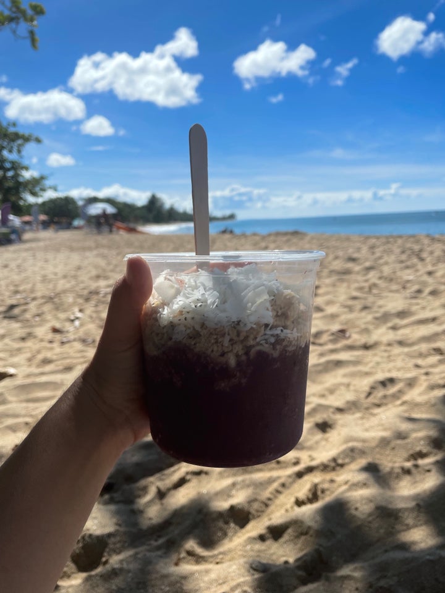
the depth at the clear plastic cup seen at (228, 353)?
I'd estimate 0.311 m.
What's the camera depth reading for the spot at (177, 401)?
About 0.327 m.
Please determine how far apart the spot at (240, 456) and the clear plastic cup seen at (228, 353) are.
Somewhere around 0.062 m.
